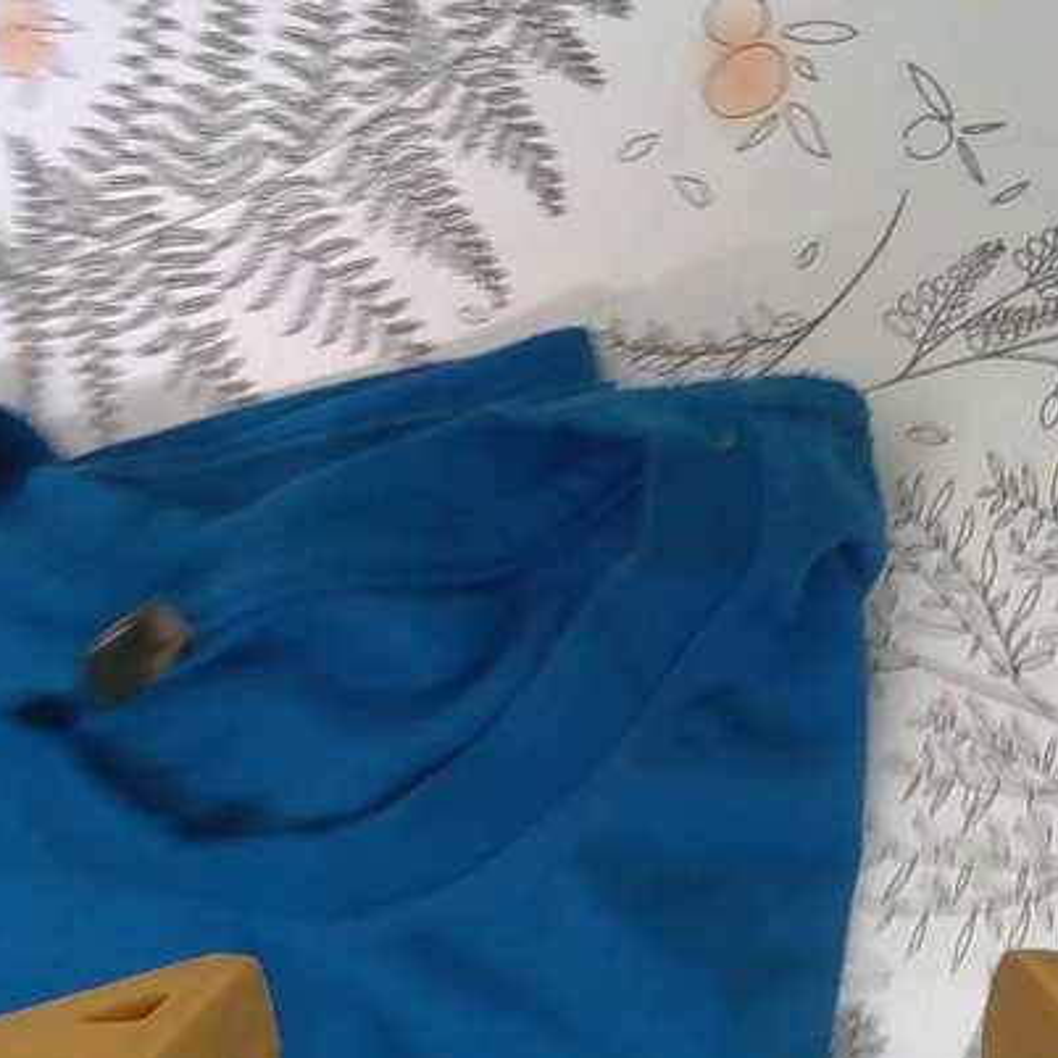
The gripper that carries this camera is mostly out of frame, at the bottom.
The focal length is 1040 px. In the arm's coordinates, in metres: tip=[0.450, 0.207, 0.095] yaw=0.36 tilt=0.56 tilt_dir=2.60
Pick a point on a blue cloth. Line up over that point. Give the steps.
Blue cloth: pixel (501, 756)
Spot straight below the gripper: (781, 852)
Offset right in the image ≈ -0.039 m
Offset up in the image ≈ 0.014 m
Image right, in the arm's axes = (cos(yaw), sin(yaw)) = (cos(0.36), sin(0.36)) = (0.936, 0.352)
Image up, in the arm's axes = (-sin(yaw), cos(yaw)) = (-0.352, 0.936)
Move = offset right · image right + offset up · image up = -0.039 · (0.936, 0.352) + 0.014 · (-0.352, 0.936) = (-0.041, -0.001) m
Goal = tip + move = (0.450, 0.207) + (-0.041, -0.001) = (0.409, 0.206) m
Length of the move = √((-0.041)² + (-0.001)²) = 0.041 m
Lined up before the move (within 0.02 m)? 0.041 ≥ 0.02, so no
